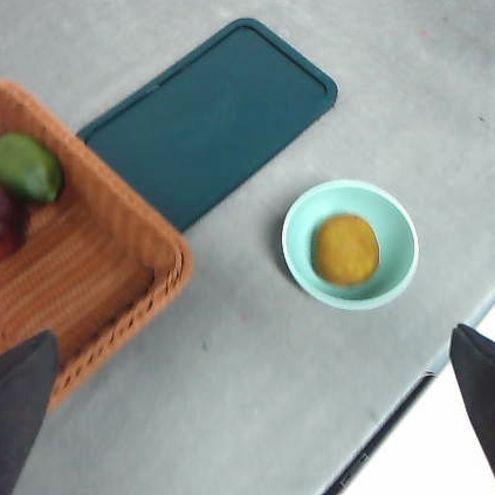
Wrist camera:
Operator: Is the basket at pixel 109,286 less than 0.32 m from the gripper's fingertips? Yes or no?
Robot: No
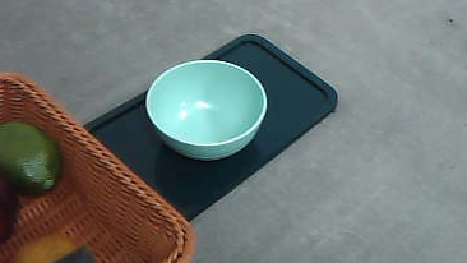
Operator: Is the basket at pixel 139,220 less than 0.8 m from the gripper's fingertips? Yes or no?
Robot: Yes
